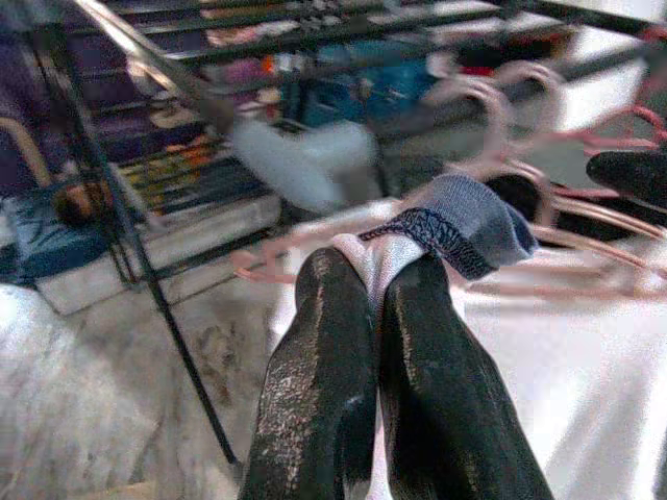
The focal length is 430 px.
Find a blue-grey hem. Give the pixel, then the depth in millimetres.
(459, 224), 85 mm
